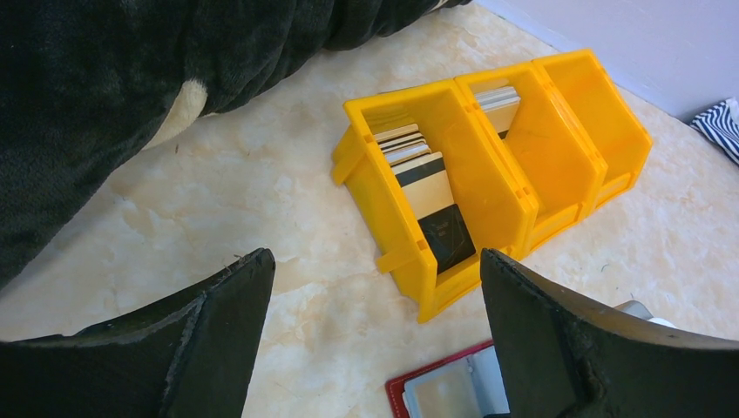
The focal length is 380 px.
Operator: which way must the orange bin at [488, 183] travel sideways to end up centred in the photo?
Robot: left
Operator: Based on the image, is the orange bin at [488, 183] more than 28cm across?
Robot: no
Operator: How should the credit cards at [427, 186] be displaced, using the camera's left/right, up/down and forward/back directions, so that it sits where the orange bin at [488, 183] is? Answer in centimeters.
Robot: right 5.2cm, then up 0.2cm, then back 1.8cm
